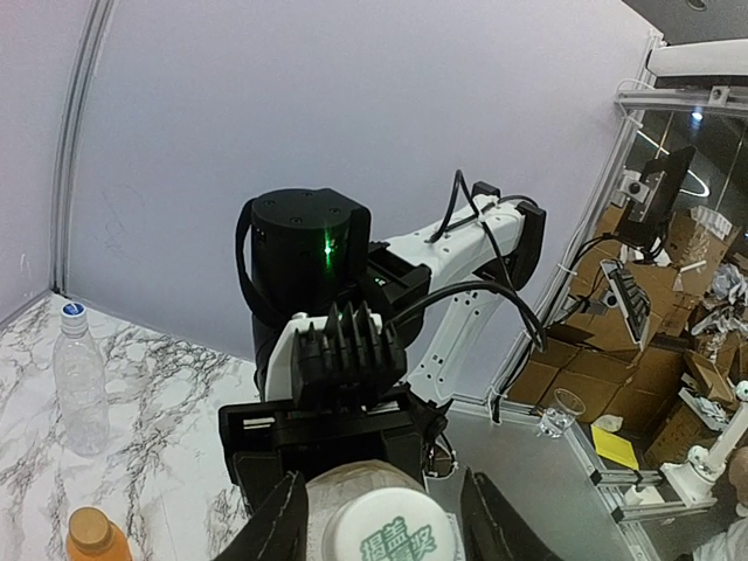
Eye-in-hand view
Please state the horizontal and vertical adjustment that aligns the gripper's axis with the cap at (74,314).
left: 32.0 cm / down: 7.3 cm
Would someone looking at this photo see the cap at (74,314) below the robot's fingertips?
no
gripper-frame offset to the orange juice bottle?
left: 23.9 cm / down: 19.4 cm / forward: 5.3 cm
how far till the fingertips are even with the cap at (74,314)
approximately 21.9 cm
